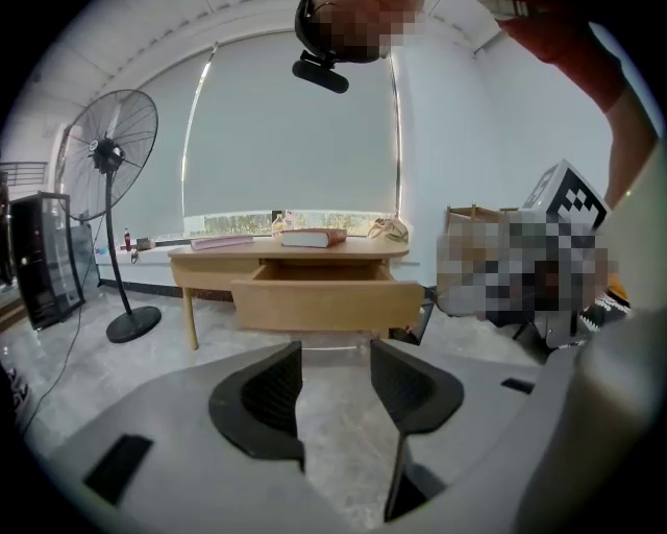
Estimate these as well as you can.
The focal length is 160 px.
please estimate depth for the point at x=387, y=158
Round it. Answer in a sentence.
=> The camera sees the point at x=387, y=158 at a depth of 103 centimeters.
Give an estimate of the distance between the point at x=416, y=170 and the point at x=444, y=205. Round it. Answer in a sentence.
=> A string stretched from the point at x=416, y=170 to the point at x=444, y=205 would measure 33 centimeters.
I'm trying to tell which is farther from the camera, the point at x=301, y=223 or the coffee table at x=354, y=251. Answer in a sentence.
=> For the point at x=301, y=223 versus the coffee table at x=354, y=251, the deeper object is the point at x=301, y=223.
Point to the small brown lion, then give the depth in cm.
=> I can't answer that: there isn't a small brown lion in the photo.
